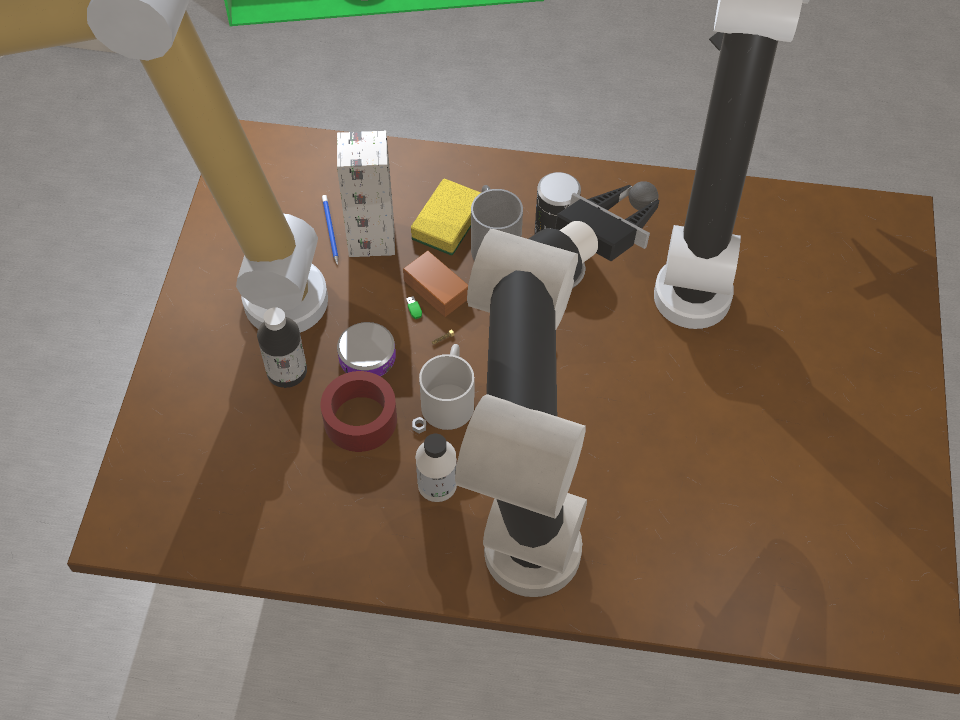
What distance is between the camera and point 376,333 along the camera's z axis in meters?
1.877

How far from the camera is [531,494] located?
50.17 inches

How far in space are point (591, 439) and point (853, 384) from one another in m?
0.403

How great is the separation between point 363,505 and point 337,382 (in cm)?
18.3

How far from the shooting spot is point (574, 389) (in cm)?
186.8

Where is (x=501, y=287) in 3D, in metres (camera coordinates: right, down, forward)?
(0.025, -0.085, 1.486)

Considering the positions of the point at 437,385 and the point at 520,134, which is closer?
the point at 437,385

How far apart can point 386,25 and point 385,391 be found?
163.0 cm

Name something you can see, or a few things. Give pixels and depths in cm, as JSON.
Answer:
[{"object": "pen", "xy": [330, 228], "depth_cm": 201.8}, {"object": "sponge", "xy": [445, 217], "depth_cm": 200.0}]

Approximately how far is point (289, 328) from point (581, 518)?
0.490 m

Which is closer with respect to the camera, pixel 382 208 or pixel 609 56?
pixel 382 208

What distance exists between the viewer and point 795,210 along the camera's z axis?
2.053 m

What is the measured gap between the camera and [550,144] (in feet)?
9.720

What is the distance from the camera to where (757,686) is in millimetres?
2266

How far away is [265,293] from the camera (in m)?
1.842

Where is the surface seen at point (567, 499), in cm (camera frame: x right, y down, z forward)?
(11.2, 17.8, 162.0)

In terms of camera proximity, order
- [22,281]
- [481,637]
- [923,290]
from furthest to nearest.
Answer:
[22,281], [481,637], [923,290]

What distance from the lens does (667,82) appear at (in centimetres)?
307.3
